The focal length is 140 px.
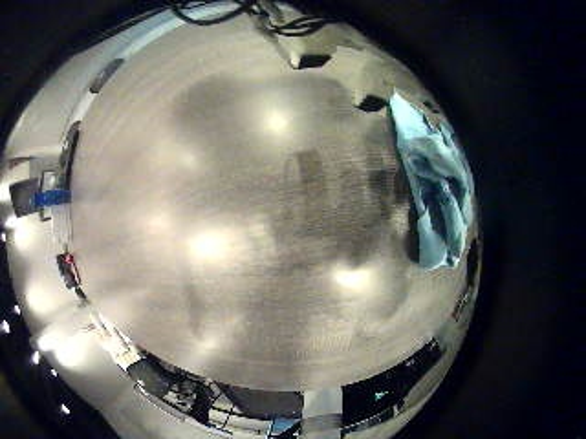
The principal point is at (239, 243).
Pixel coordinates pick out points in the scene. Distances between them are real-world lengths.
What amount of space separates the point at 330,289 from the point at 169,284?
0.582 feet

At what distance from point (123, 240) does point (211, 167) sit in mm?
184

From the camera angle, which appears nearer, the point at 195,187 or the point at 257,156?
the point at 257,156

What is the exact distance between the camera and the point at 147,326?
21.7 centimetres

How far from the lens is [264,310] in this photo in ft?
0.408

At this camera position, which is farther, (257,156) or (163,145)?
(163,145)

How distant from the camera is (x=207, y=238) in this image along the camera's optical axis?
126 millimetres

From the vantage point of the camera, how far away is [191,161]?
115 mm

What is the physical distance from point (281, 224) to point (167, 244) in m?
0.122

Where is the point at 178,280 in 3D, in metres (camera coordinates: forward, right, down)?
(0.151, -0.071, 0.044)

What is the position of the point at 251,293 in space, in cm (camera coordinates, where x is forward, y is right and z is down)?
(12.4, 1.3, 4.8)

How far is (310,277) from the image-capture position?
104 mm

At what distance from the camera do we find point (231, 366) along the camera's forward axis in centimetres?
16.4

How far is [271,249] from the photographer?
110 millimetres

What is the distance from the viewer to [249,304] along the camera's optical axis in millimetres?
128

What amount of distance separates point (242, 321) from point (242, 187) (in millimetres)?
133

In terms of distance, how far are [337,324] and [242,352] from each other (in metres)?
0.120

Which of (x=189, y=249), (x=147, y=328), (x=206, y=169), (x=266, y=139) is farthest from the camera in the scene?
(x=147, y=328)

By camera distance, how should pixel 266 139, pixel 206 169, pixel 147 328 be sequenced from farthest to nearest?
1. pixel 147 328
2. pixel 206 169
3. pixel 266 139

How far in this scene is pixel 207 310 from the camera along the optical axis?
147 millimetres

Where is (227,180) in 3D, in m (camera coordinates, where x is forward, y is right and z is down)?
(0.108, -0.009, -0.053)

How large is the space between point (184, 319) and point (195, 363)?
122 millimetres
